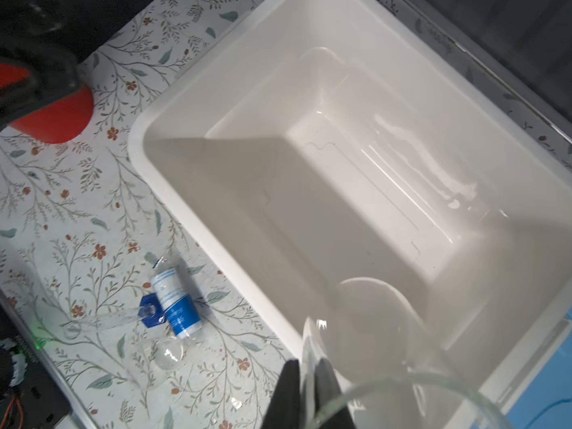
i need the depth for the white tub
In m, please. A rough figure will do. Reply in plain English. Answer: In camera coordinates, the white tub has a depth of 0.39 m.
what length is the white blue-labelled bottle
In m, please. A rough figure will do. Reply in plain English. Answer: The longest side of the white blue-labelled bottle is approximately 0.10 m.
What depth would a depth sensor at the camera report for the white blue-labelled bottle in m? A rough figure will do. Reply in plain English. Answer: The white blue-labelled bottle appears at a camera distance of 0.34 m.
